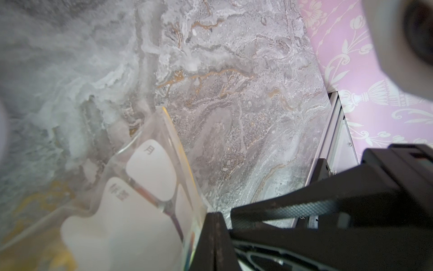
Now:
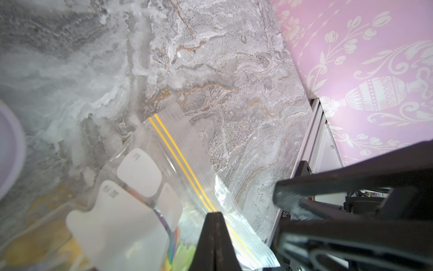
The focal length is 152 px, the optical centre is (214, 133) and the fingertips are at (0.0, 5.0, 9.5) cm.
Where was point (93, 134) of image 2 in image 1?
[95, 121]
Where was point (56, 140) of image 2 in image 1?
[50, 125]
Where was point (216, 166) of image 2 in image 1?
[233, 162]
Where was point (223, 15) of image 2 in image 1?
out of view
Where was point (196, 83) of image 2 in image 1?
[212, 66]
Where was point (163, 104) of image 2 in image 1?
[176, 89]
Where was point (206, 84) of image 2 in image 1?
[223, 69]
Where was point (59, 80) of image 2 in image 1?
[53, 52]
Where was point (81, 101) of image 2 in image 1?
[80, 79]
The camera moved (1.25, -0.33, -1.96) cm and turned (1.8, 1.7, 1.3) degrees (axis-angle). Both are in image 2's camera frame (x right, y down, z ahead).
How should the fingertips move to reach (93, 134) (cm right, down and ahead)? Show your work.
Match in image 1: (95, 121)
Lens distortion: small
Corrected for the turn = (95, 121) rotated by (-1.8, -1.7, -1.3) degrees = (88, 128)
Shift in y = 128 - 134 = -6 px, too small to triangulate
Depth ~ 10.4 cm
Right of the camera = (x - centre x) * depth / focal length = (93 - 214) * 10.4 / 152 = -8.3 cm
Down from the camera = (y - centre y) * depth / focal length = (134 - 133) * 10.4 / 152 = 0.1 cm
From the fingertips = (right, down, depth) - fingertips = (-8.3, 0.1, 10.4) - (0.0, 5.0, 9.5) = (-8.3, -4.9, 0.9) cm
Between the fingers? no
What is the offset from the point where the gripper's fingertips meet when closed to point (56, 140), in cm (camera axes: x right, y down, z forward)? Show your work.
Match in image 1: (50, 125)
Lens distortion: small
Corrected for the turn = (50, 125) rotated by (-1.8, -1.7, -1.3) degrees = (40, 133)
Shift in x = 40 - 56 = -16 px
Pixels from centre = 40 - 214 = -174 px
Depth = (focal length * move right - pixels from centre * move ahead) / shift = (152 * 1.25 - (-174) * (-1.96)) / (-16) = (190 - 341.04) / (-16) = -151.04 / (-16) = 9.4 cm
Right of the camera = (x - centre x) * depth / focal length = (56 - 214) * 9.4 / 152 = -9.8 cm
Down from the camera = (y - centre y) * depth / focal length = (140 - 133) * 9.4 / 152 = 0.4 cm
From the fingertips = (right, down, depth) - fingertips = (-9.8, 0.4, 9.4) - (0.0, 5.0, 9.5) = (-9.8, -4.6, -0.1) cm
Between the fingers? no
